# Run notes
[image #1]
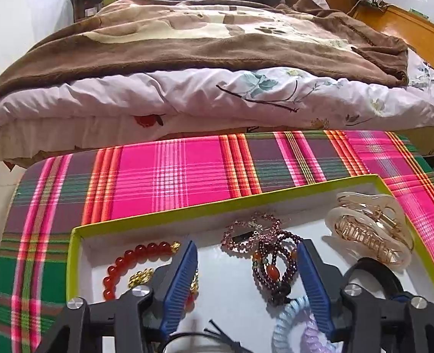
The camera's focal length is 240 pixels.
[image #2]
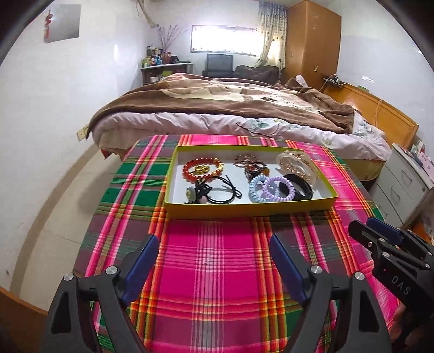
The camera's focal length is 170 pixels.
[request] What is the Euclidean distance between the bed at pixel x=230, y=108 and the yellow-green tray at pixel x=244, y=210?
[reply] Approximately 682 millimetres
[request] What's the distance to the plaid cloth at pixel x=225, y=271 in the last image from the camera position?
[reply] Approximately 178 millimetres
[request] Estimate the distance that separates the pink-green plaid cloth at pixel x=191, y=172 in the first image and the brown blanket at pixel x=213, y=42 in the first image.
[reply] Approximately 557 millimetres
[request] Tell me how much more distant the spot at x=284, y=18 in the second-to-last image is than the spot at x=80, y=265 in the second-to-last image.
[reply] Approximately 1041 millimetres
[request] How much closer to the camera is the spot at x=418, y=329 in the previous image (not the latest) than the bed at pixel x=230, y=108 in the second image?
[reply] 711 millimetres
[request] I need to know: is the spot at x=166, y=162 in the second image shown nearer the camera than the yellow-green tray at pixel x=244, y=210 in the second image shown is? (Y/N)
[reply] N
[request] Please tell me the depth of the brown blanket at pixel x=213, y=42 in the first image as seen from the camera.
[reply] Approximately 624 millimetres
